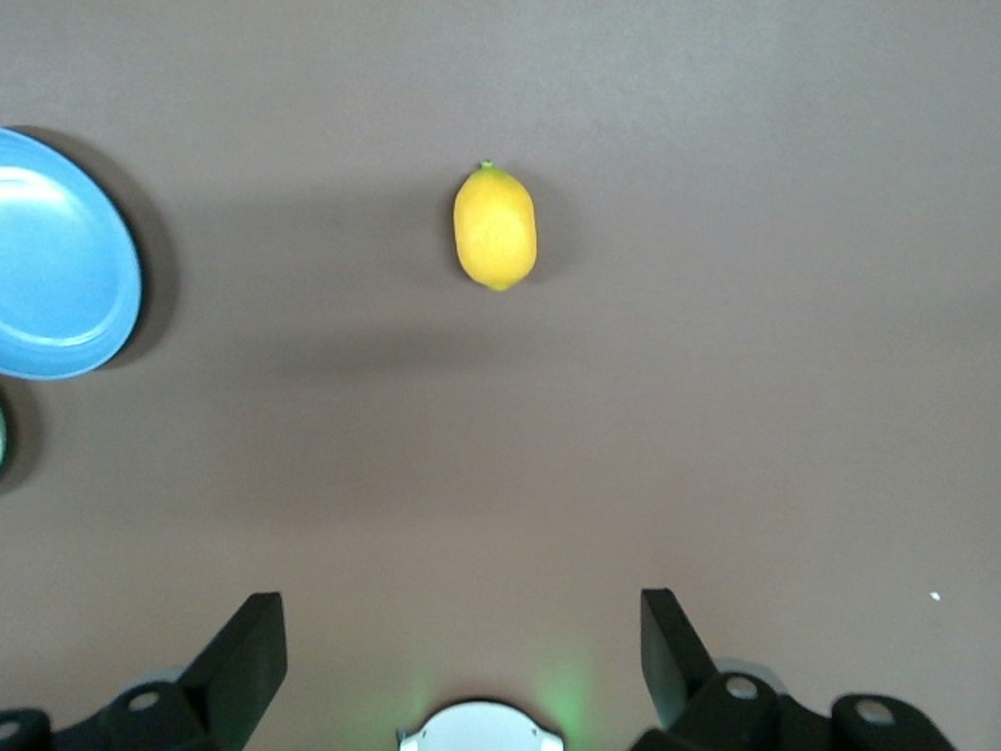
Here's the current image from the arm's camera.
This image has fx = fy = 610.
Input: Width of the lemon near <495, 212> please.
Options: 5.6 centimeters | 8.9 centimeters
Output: 5.6 centimeters
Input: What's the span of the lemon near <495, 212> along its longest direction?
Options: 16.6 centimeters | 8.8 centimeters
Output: 8.8 centimeters
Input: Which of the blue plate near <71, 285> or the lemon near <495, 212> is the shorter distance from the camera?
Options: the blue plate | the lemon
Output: the lemon
